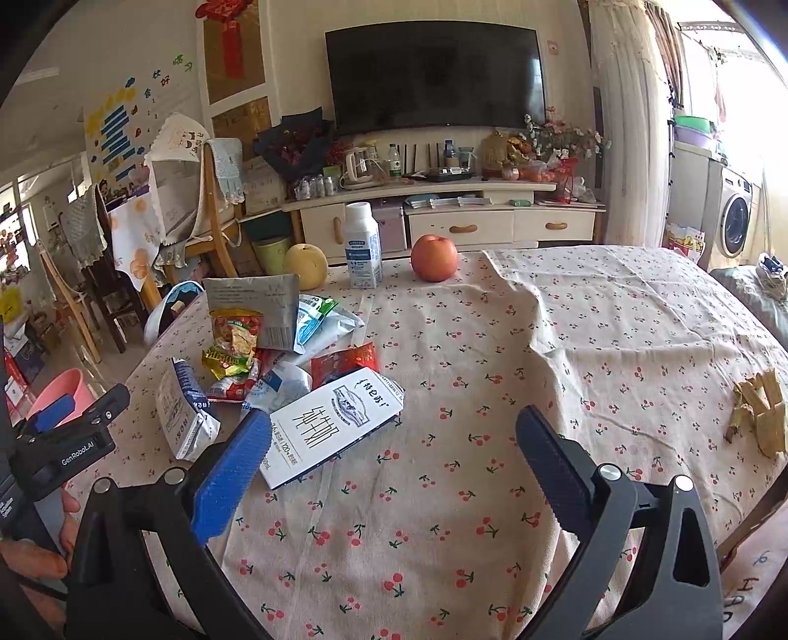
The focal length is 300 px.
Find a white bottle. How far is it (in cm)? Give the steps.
Location: (362, 251)
Endpoints: (345, 247), (380, 244)
Apparent size = sqrt((380 - 345)^2 + (247 - 244)^2) = 35 px
Actual size ≈ 5.5 cm
Depth = focal length * actual size / apparent size = 300 * 5.5 / 35 = 47.1 cm
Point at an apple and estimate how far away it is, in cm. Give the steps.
Location: (435, 257)
Endpoints: (410, 258), (458, 258)
Apparent size = 458 - 410 = 48 px
Actual size ≈ 7.6 cm
Depth = focal length * actual size / apparent size = 300 * 7.6 / 48 = 47.5 cm
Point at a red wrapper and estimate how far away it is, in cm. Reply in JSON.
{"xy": [345, 362], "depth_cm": 30.3}
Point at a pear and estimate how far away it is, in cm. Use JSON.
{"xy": [306, 266], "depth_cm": 47.7}
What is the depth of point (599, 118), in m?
1.21
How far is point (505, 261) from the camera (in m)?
0.52
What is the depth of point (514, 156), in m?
1.39
